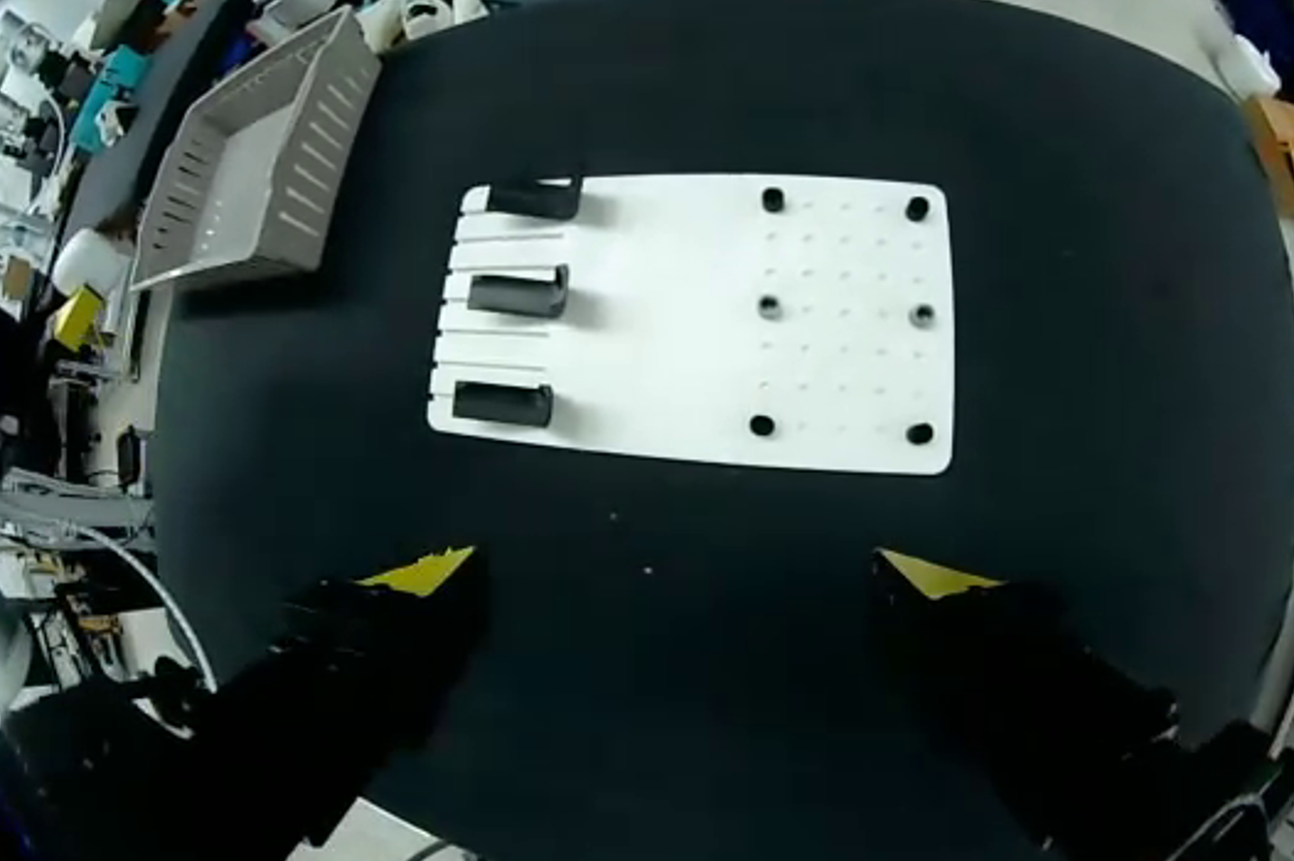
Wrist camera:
<question>Find the true width of the hole-dotted board. Report lengths in centimetres.</question>
<answer>15.7</answer>
